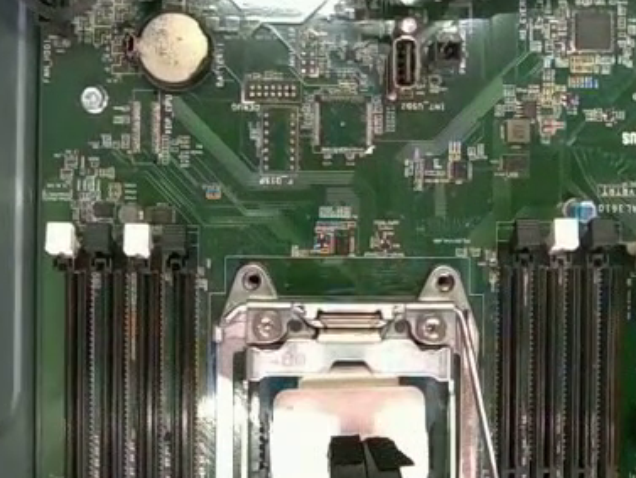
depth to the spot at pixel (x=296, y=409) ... 18.8 cm
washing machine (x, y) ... no washing machine in this image
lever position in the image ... (x=479, y=407)
